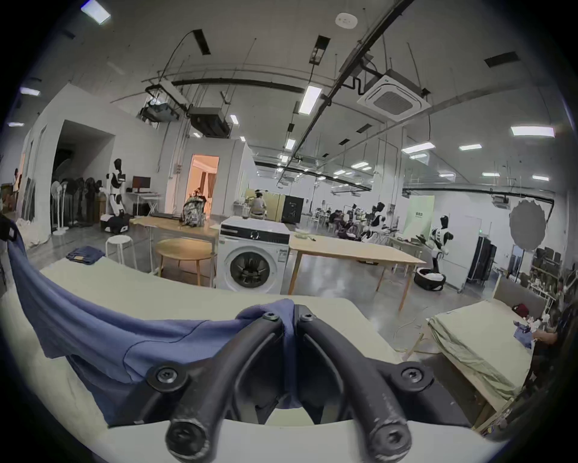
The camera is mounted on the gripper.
Which object has the greater depth, point (404, 108) or point (320, 184)?

point (320, 184)

Which object has the greater depth, point (349, 218) or point (385, 101)?

point (349, 218)

Which object has the greater depth, point (166, 175) or point (336, 200)?

point (336, 200)

Where along the depth axis is point (407, 314), counting from the camera? Measure in feet. Digits only.

5.9

Estimate the distance that separates point (320, 184) and point (349, 218). Measure in feet. Digits only.

8.2

